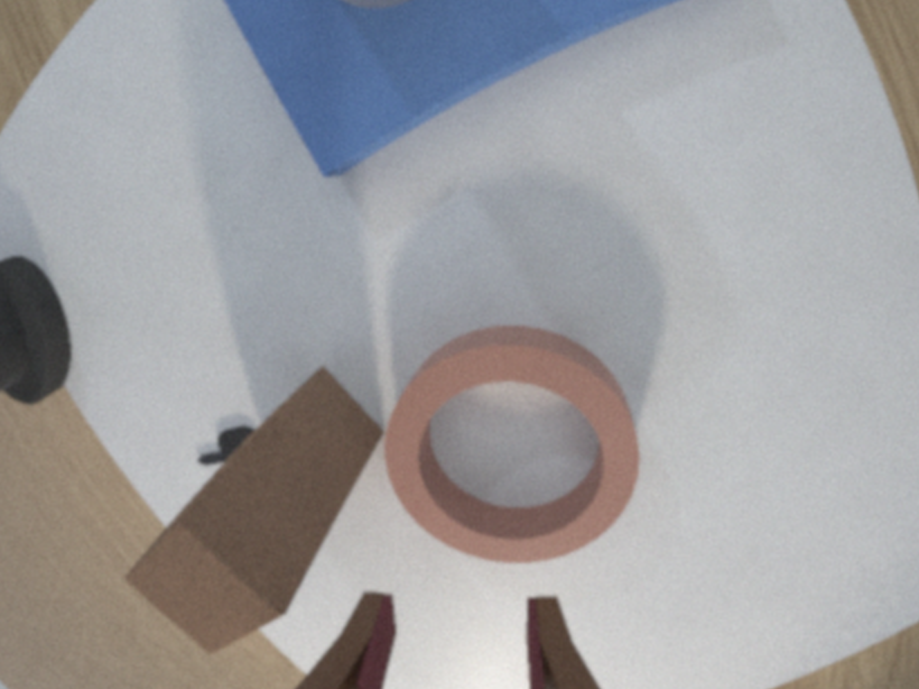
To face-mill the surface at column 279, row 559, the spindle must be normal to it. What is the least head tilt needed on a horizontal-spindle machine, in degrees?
0
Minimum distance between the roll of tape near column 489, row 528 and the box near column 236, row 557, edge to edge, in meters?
0.007
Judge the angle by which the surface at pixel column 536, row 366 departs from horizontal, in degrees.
0
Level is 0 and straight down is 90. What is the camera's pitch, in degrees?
68
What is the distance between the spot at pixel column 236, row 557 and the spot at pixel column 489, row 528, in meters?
0.123
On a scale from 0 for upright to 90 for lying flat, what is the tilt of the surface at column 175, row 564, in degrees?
90
